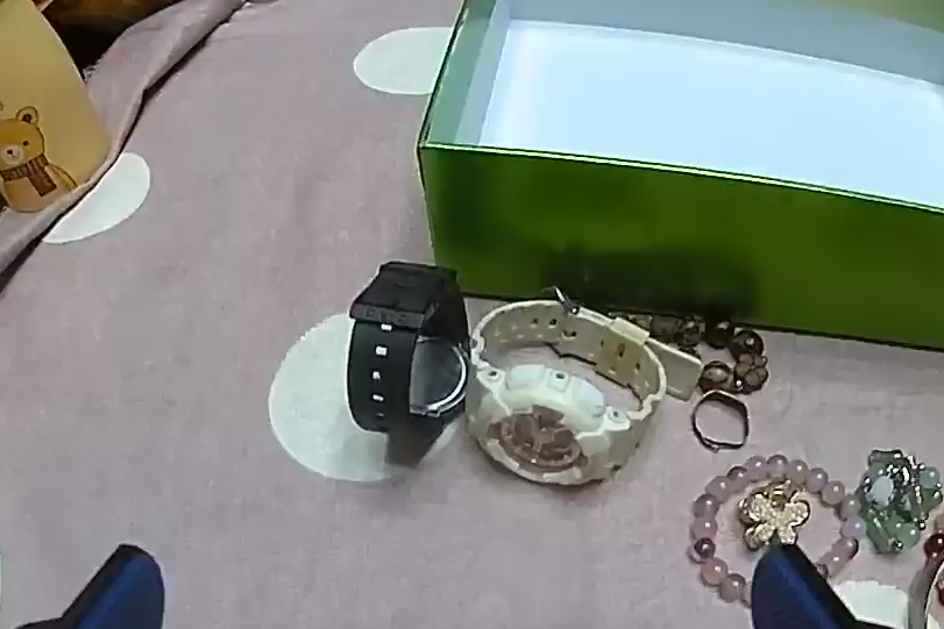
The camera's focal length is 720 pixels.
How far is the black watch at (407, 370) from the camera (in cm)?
20.6
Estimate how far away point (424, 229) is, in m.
0.30
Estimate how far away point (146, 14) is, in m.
0.41
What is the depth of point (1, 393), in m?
0.26
